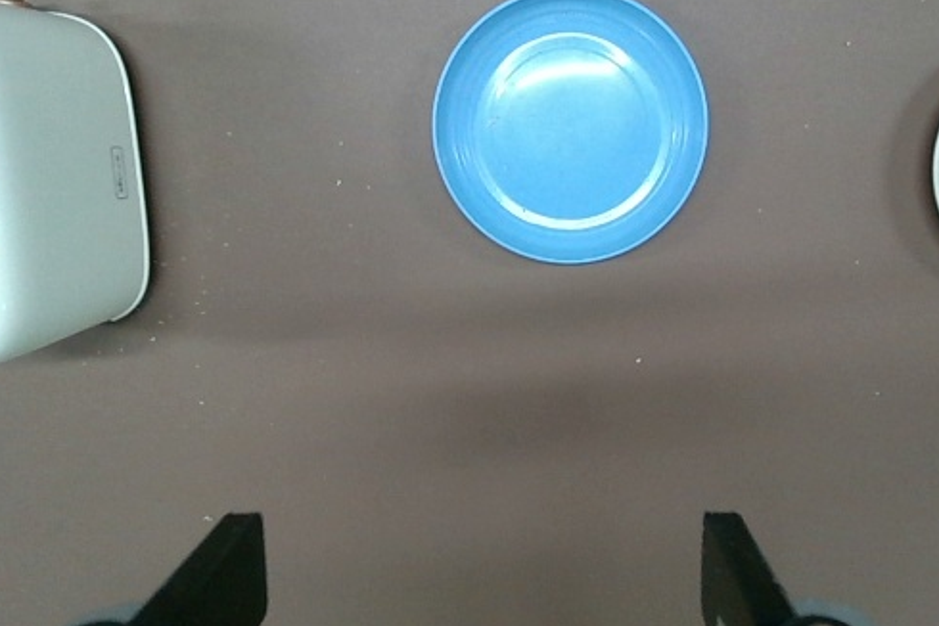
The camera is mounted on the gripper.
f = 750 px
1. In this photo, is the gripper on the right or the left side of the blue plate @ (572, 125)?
left
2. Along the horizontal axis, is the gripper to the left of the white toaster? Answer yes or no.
no
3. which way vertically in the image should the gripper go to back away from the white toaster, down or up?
down
